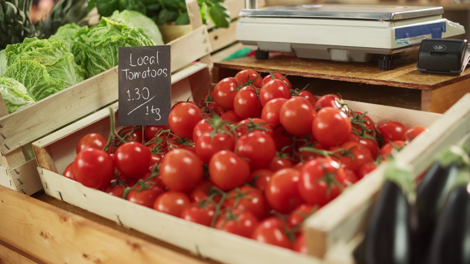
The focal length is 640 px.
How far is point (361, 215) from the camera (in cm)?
75.4
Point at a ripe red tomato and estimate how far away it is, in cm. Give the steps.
Pixel: (321, 180)
Edge pixels: (305, 200), (336, 162)
Size in pixels = √((336 - 305)² + (200 - 162)²) = 49 px
Real size ≈ 6.2 cm
Depth = focal length × real size / size in pixels = 640 × 6.2 / 49 = 81.0 cm
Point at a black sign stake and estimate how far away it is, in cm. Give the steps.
Pixel: (144, 85)
Edge pixels: (143, 125), (146, 46)
Size in pixels = √((146 - 143)² + (125 - 46)²) = 79 px
Real size ≈ 13.7 cm
Depth = focal length × real size / size in pixels = 640 × 13.7 / 79 = 111.0 cm
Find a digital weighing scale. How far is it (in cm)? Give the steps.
Pixel: (343, 31)
Edge pixels: (236, 31), (464, 31)
Size in pixels = 464 - 236 = 228 px
Real size ≈ 42.3 cm
Depth = focal length × real size / size in pixels = 640 × 42.3 / 228 = 118.7 cm
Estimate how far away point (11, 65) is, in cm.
115.9
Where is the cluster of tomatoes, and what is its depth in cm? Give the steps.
Pixel: (241, 157)
Edge pixels: (64, 173), (422, 128)
Size in pixels = √((422 - 64)² + (173 - 128)²) = 361 px
Real size ≈ 51.4 cm
Depth = focal length × real size / size in pixels = 640 × 51.4 / 361 = 91.1 cm
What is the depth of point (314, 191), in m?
0.796
